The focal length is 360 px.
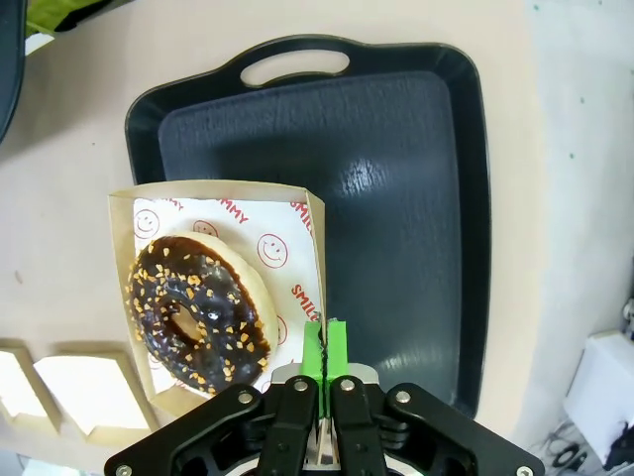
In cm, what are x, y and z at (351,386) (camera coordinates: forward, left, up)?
(10.1, -1.0, -4.1)

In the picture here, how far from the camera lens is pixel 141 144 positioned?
0.869 ft

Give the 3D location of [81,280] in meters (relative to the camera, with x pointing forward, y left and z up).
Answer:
(0.323, 0.250, -0.035)

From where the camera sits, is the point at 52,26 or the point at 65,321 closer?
the point at 52,26

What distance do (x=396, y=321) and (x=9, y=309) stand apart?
0.47m

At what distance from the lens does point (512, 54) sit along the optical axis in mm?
263

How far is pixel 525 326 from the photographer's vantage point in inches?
13.66

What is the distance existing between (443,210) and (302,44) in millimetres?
181

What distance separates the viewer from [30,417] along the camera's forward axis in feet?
1.30

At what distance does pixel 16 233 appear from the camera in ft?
1.00

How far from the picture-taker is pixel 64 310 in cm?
33.4

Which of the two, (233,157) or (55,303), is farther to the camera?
(55,303)

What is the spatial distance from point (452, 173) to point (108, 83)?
1.053 feet

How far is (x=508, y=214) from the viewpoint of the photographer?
1.013ft

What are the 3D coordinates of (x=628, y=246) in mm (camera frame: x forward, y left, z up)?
(1010, -1193, 1)

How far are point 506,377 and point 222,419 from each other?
0.39 m

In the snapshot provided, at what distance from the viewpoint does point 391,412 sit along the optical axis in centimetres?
9.3

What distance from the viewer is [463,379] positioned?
35.5cm

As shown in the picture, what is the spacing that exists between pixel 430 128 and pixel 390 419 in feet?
0.82

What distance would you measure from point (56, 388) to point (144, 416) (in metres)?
0.12

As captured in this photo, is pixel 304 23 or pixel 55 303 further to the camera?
pixel 55 303
